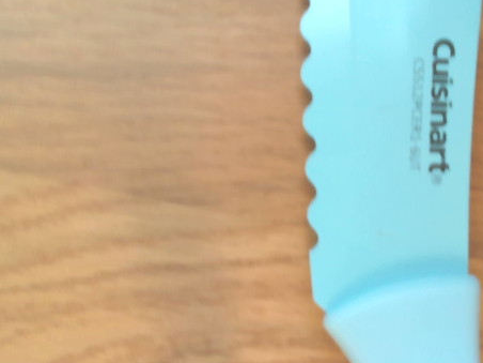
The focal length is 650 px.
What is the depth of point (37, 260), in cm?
13.8
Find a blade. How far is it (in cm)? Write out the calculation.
Position in the image: (391, 25)
Opposite edges: (308, 131), (471, 131)
Span in pixels = 471 − 308 = 163 px
Physical span ≈ 3.6 cm
Depth = focal length × physical span ÷ span in pixels = 650 × 3.6 ÷ 163 = 14.4 cm
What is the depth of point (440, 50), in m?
0.14
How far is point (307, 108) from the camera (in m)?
0.14
